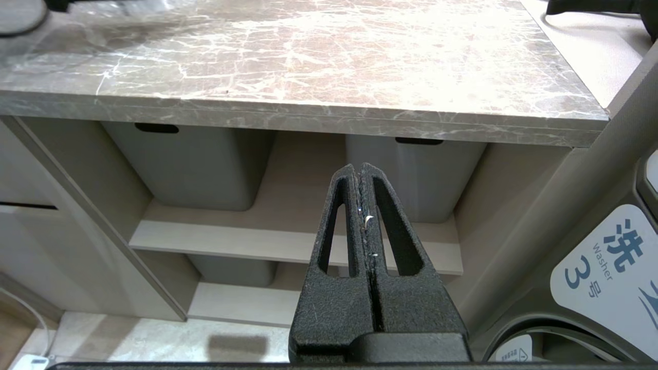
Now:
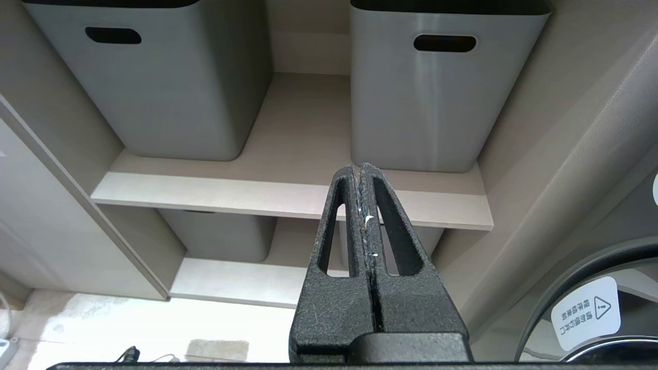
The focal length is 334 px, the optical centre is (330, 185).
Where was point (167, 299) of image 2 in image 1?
[185, 320]
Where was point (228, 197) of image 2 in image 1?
[243, 244]
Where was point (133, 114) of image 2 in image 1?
[165, 177]
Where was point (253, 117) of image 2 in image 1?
[263, 170]
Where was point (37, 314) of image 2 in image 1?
[70, 333]
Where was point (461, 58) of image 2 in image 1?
[433, 148]
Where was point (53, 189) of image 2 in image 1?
[100, 240]
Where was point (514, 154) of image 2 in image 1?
[478, 218]
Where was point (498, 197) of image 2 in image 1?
[467, 249]
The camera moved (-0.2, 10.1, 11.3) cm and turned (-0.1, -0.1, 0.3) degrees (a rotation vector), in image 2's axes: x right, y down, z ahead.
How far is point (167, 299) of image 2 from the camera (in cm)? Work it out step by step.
Match in image 1: (185, 320)
Lens distortion: small
Without the rotation = (185, 320) rotated by (0.1, 0.1, -0.3) degrees = (187, 320)
Disparity in y = 320 − 299 = 21 px
Pixels from centre = 320 − 185 = 135 px
Depth = (focal length × move down − pixels from centre × move ahead) / disparity = (334 × 10.1 − 135 × 11.3) / 21 = (3373.4 − 1525.5) / 21 = 1847.9 / 21 = 88.0 cm
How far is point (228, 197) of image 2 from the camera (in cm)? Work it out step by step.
Match in image 1: (243, 244)
Lens distortion: small
Without the rotation = (243, 244) rotated by (0.1, 0.1, -0.3) degrees = (244, 244)
Disparity in y = 244 − 197 = 47 px
Pixels from centre = 244 − 185 = 59 px
Depth = (focal length × move down − pixels from centre × move ahead) / disparity = (334 × 10.1 − 59 × 11.3) / 47 = (3373.4 − 666.7) / 47 = 2706.7 / 47 = 57.6 cm
